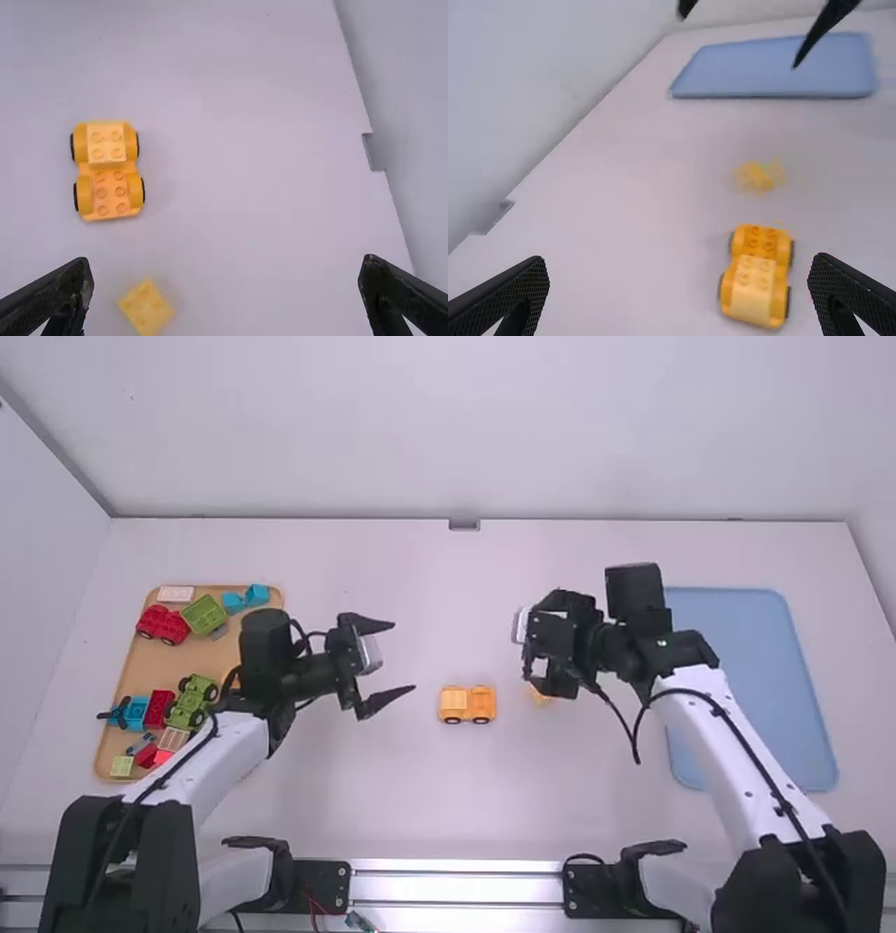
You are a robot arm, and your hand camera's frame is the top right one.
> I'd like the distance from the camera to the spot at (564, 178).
~45.9 centimeters
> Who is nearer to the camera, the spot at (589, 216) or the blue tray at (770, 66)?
the spot at (589, 216)
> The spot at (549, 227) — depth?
~38.4 centimeters
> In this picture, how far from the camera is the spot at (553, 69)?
~55.0 centimeters
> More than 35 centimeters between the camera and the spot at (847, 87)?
yes
